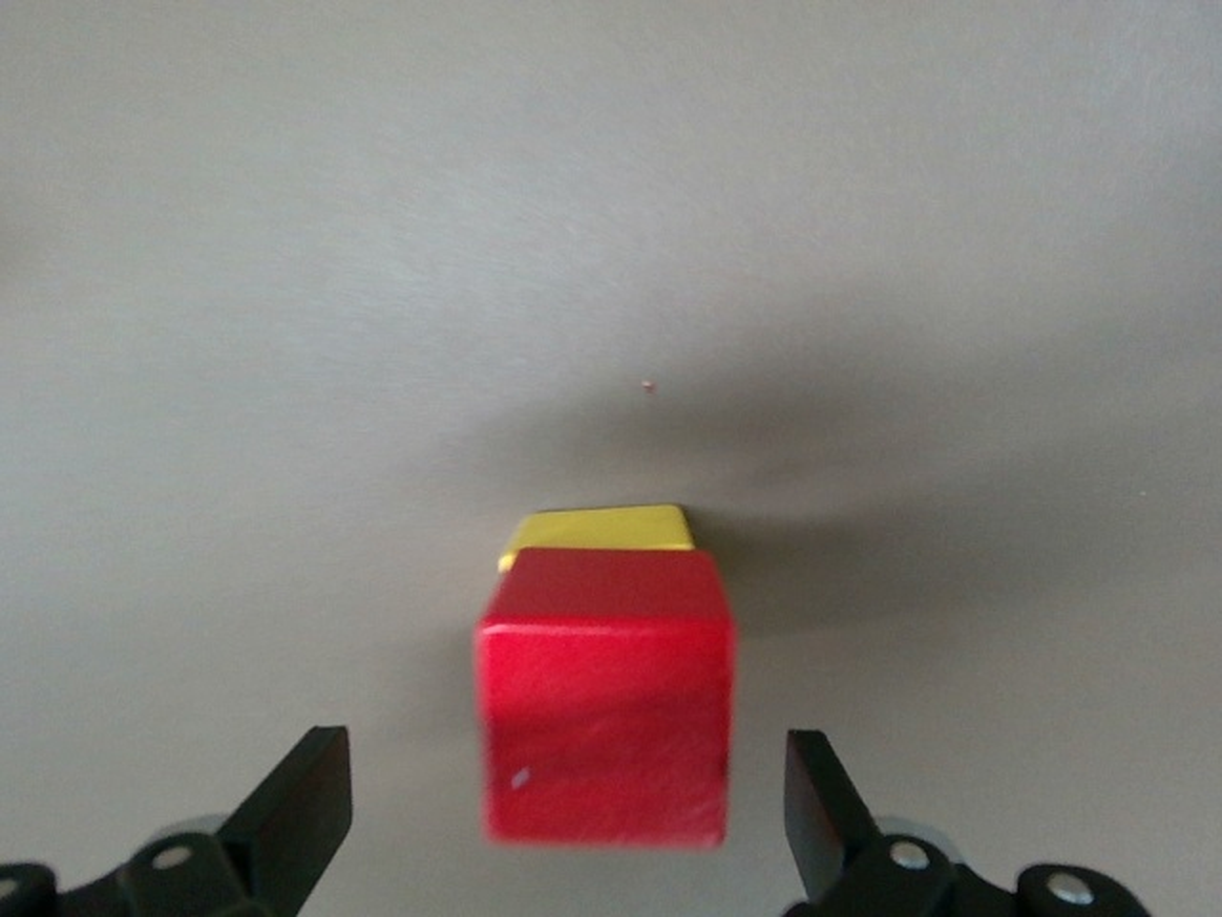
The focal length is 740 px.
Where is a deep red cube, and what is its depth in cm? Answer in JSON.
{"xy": [608, 717], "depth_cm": 14.7}
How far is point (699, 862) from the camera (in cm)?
26.3
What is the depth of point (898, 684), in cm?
25.1
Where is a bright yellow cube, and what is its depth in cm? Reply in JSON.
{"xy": [602, 526], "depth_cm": 22.7}
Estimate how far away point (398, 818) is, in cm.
26.1
